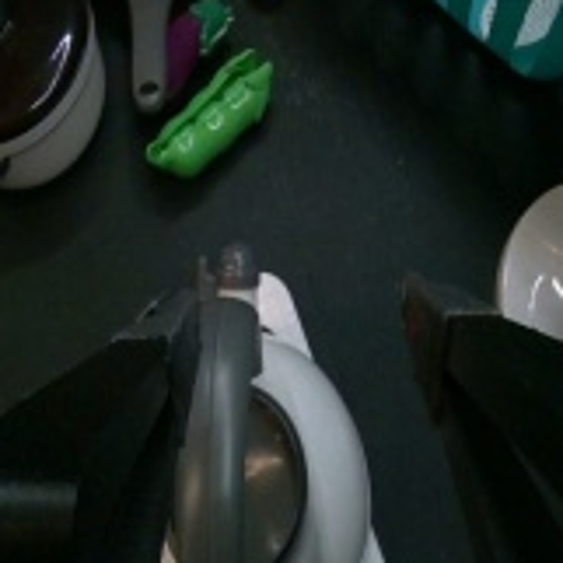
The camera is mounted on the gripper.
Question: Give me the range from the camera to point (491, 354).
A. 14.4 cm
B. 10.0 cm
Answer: B. 10.0 cm

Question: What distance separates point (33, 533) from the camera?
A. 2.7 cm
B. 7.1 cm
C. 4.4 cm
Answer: B. 7.1 cm

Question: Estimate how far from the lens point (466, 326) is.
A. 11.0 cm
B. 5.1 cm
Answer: A. 11.0 cm

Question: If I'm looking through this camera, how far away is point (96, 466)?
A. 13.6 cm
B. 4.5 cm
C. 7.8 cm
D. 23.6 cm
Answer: C. 7.8 cm

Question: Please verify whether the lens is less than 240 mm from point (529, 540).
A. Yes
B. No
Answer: A. Yes

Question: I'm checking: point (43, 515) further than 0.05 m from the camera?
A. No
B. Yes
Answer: B. Yes

